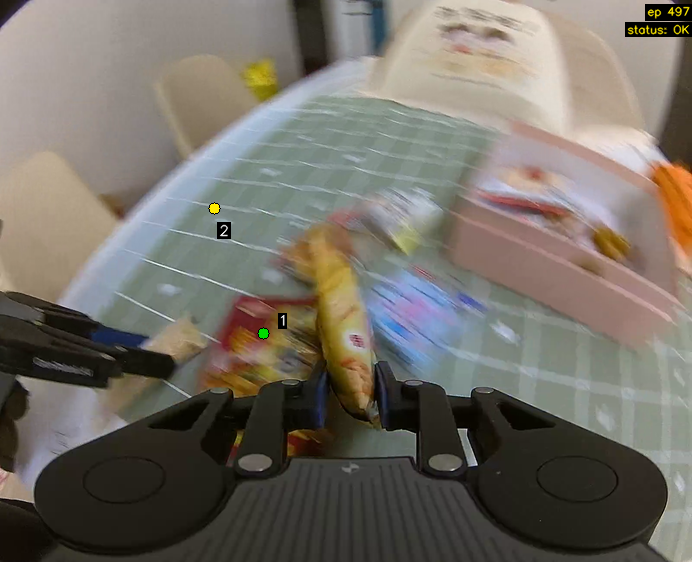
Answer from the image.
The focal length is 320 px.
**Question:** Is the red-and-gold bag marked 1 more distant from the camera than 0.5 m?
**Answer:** no

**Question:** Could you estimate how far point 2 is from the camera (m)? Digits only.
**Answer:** 0.344

